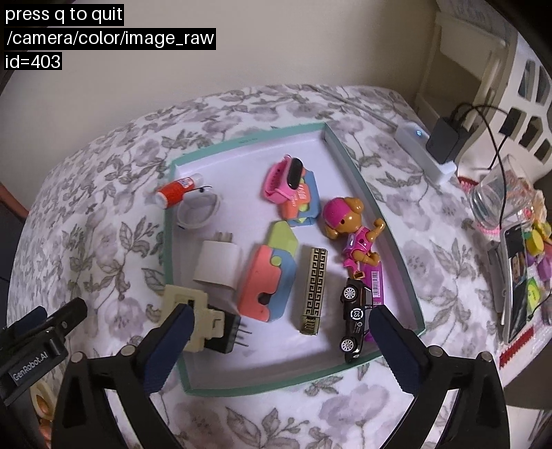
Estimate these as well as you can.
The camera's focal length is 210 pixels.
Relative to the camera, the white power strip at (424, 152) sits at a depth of 24 centimeters.
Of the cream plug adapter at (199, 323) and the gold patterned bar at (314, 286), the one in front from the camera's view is the cream plug adapter.
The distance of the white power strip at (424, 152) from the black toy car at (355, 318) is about 26 centimeters.
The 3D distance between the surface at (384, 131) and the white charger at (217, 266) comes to 33 centimeters.
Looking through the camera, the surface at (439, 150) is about 21 centimeters away.
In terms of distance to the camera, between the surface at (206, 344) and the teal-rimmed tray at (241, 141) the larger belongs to the teal-rimmed tray at (241, 141).
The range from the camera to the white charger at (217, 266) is 19 centimeters.
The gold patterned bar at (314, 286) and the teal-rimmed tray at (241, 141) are 21 centimeters apart.
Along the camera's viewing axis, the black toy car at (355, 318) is 15 centimeters out.
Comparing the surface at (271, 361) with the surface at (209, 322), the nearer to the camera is the surface at (209, 322).
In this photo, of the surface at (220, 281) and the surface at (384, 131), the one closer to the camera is the surface at (220, 281).
